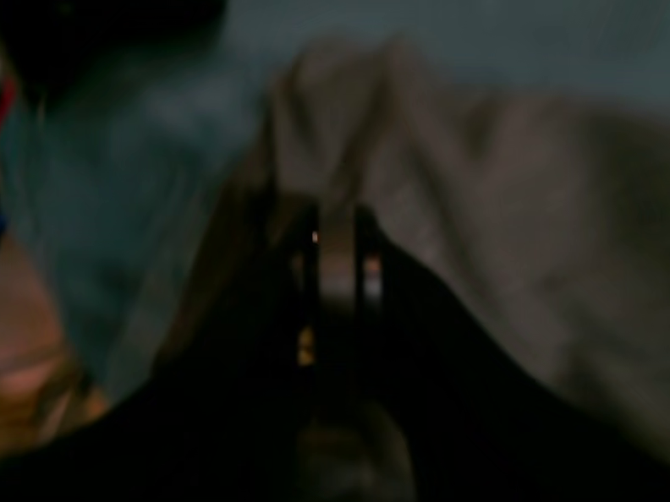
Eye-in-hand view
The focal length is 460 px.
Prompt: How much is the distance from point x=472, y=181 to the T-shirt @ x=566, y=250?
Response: 4.3 centimeters

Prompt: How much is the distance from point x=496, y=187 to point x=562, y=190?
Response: 2.3 centimeters

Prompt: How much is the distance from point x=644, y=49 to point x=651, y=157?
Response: 3.9 centimeters

